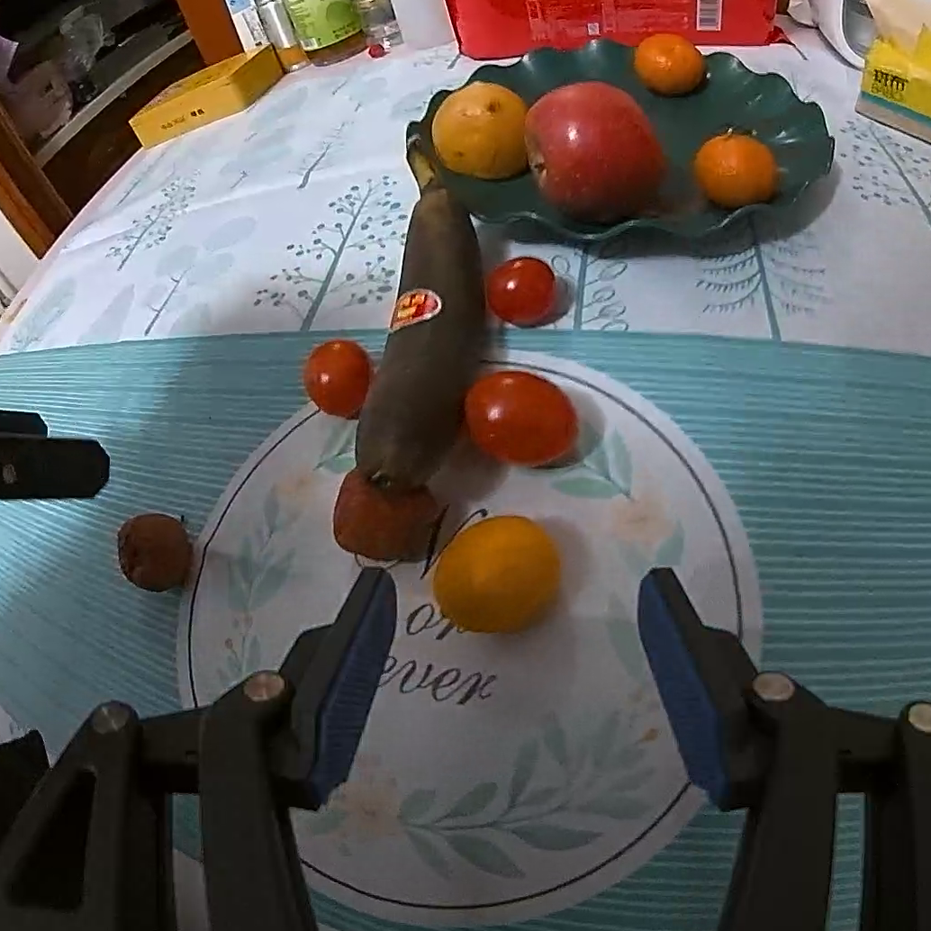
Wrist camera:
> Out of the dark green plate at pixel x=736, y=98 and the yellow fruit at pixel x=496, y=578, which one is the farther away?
the dark green plate
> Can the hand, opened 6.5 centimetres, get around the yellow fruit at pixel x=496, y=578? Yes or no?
yes
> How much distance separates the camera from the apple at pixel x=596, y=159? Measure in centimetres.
19.7 centimetres
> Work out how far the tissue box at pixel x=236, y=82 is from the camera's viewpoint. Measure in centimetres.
44.0 centimetres
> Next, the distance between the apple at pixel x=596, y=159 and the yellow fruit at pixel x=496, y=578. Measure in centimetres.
16.1 centimetres
